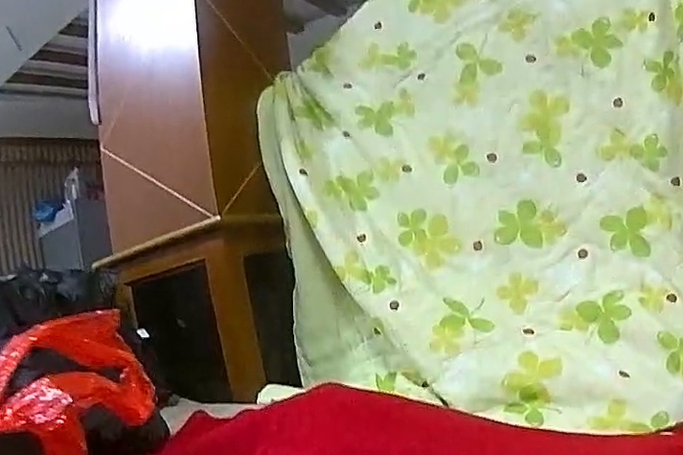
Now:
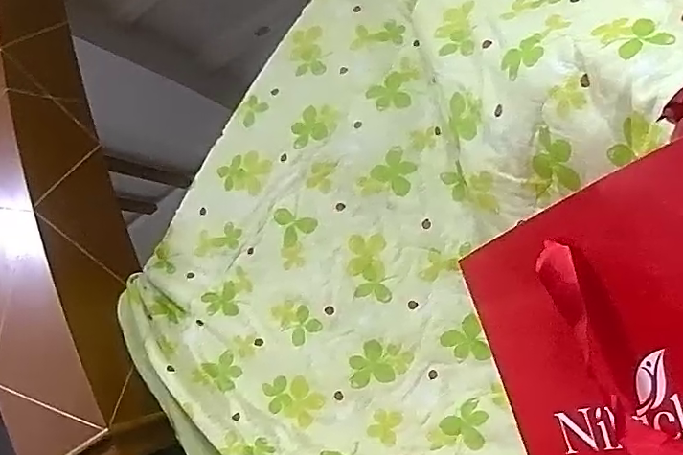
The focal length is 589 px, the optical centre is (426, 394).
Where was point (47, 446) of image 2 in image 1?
[145, 224]
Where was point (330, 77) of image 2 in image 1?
out of view
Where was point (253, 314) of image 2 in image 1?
[407, 140]
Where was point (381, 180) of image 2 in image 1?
[581, 45]
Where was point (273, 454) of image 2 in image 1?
[393, 286]
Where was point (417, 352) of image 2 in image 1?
[572, 226]
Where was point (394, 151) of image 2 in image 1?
[601, 22]
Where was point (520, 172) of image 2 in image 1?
out of view
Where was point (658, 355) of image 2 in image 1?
out of view
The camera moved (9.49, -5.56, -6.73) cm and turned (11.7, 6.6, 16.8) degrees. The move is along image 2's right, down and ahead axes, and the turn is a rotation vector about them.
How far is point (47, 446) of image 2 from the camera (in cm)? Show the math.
Same point in image 1: (145, 224)
Lens distortion: too large to triangulate
Depth by eye ≈ 120.9 cm
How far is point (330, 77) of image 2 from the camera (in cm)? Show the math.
Same point in image 1: out of view, so can't triangulate
Depth by eye ≈ 116.2 cm
